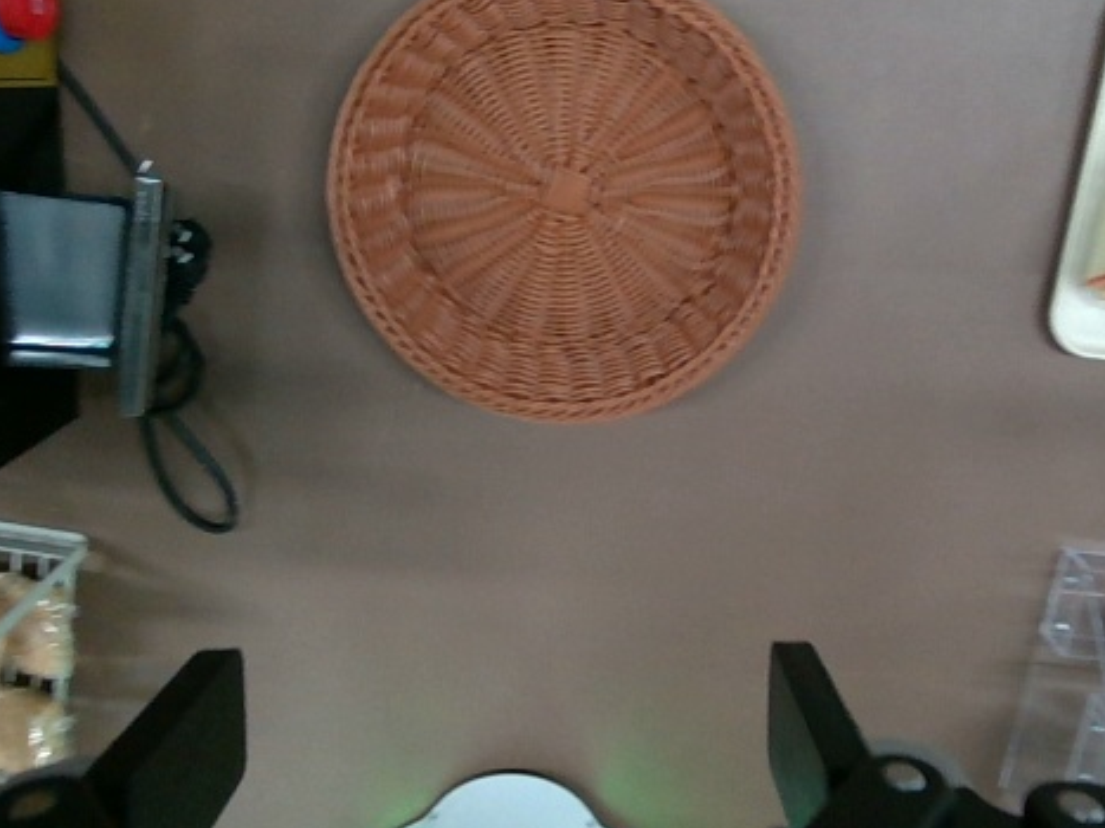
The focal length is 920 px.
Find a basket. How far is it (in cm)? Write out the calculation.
Position in the image: (566, 171)
Endpoints: (398, 22), (733, 357)
Span in the image = √((733 - 398)² + (357 - 22)²) = 474 px
True span ≈ 29.4 cm
Depth = focal length · true span / span in the image = 920 · 29.4 / 474 = 57.1 cm
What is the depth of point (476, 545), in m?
0.69
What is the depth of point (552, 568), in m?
0.69
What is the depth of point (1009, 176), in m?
0.63
